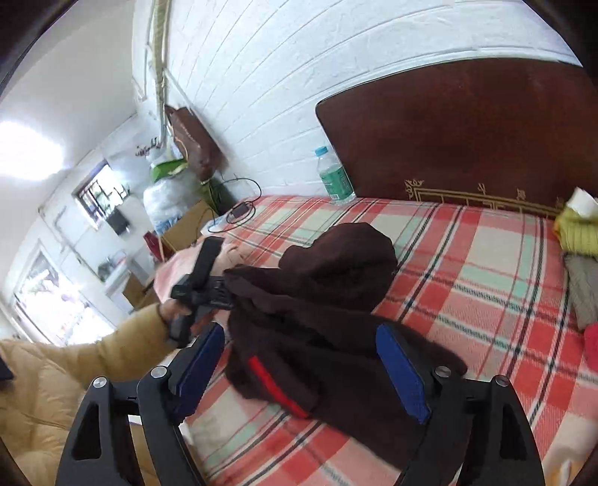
Depth estimate for pixel x=413, y=168, please. Answer in centimetres. About 35.9 cm
Looking at this photo, what's the depth of pixel x=261, y=61? Answer in centimetres. About 41.2 cm
Would you say pixel x=282, y=89 lies more than 20 cm from where the camera is? Answer yes or no. Yes
